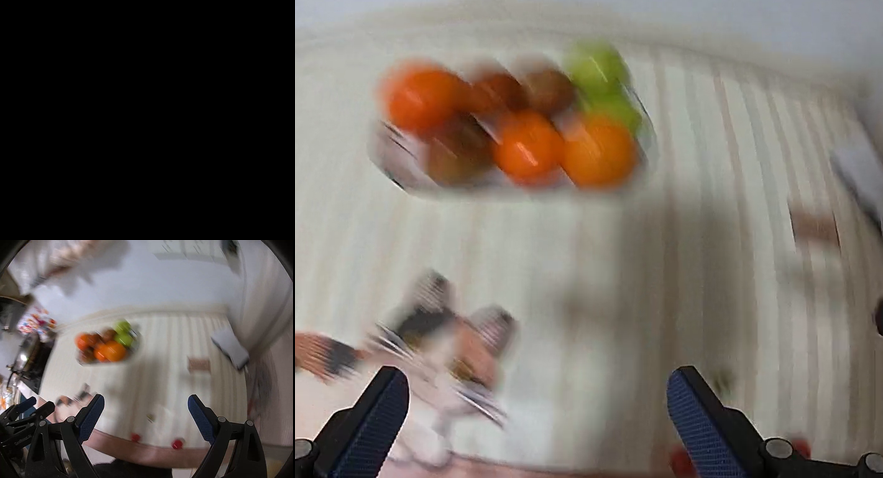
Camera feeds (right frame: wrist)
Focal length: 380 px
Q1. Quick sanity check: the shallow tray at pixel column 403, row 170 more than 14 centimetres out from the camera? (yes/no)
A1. yes

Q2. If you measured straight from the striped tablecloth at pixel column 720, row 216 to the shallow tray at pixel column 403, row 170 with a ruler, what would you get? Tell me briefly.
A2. About 30.6 centimetres apart.

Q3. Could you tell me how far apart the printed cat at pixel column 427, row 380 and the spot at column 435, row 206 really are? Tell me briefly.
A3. Best guess: 15.7 centimetres.

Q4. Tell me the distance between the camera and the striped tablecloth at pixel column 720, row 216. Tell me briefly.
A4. Looks like 35.8 centimetres.

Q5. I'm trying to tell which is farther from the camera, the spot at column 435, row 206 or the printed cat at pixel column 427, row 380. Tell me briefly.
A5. The farther one is the spot at column 435, row 206.

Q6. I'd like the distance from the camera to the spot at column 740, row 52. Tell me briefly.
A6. It's 43.3 centimetres away.

